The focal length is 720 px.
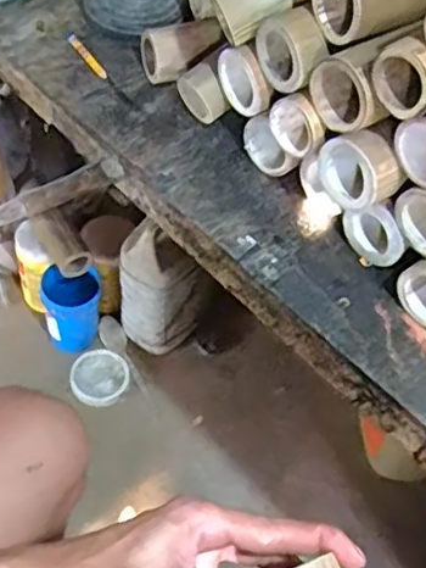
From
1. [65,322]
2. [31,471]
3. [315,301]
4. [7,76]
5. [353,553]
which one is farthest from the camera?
[65,322]

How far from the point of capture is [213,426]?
1.09m

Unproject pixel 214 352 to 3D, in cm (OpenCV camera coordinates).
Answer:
(0.2, 10.8, 114.7)

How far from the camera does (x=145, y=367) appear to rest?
44.70 inches

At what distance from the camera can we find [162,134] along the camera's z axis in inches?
25.68

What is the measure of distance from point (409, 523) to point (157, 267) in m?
0.48

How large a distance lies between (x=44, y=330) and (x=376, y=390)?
69.2 cm

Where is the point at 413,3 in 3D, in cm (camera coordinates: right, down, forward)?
(13.7, -19.3, 50.1)

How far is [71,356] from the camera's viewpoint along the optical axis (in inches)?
43.51

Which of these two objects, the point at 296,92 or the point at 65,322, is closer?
the point at 296,92

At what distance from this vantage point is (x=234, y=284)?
0.60m

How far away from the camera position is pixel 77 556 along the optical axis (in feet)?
1.11

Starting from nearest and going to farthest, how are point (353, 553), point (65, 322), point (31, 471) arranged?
point (353, 553) → point (31, 471) → point (65, 322)

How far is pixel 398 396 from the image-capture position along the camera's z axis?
516 mm

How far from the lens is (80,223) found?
1.12 m

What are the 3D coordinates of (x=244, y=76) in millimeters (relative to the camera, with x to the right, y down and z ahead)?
(26, -174, 601)

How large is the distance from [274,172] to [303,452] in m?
0.57

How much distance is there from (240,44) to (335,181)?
0.458 ft

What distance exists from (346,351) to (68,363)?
0.65 m

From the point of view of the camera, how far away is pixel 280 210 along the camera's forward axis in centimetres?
61.1

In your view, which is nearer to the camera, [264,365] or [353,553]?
[353,553]

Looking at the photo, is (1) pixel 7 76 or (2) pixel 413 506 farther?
(2) pixel 413 506

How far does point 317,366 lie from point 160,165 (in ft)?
0.71
